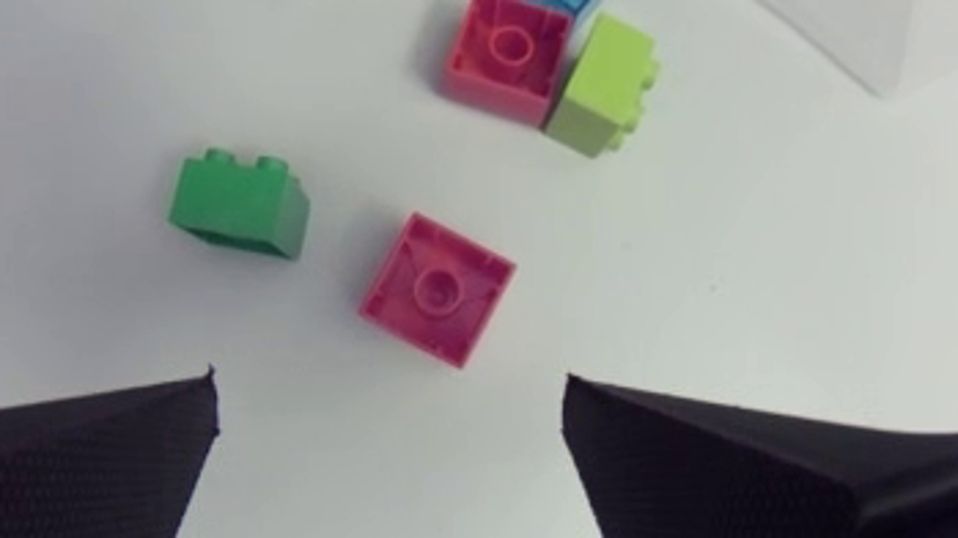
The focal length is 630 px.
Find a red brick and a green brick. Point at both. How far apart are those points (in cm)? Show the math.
Red brick: at (437, 284), depth: about 17.2 cm
Green brick: at (240, 201), depth: about 16.4 cm
Gap in the image plane: about 5.8 cm
Depth gap = 17.2 - 16.4 = 0.8 cm
Total distance = sqrt(gap in the image plane^2 + depth gap^2) = sqrt(5.8^2 + 0.8^2) = 5.9 cm
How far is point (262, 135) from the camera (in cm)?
20.0
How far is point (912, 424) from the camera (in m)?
0.167
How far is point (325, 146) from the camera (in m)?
0.198
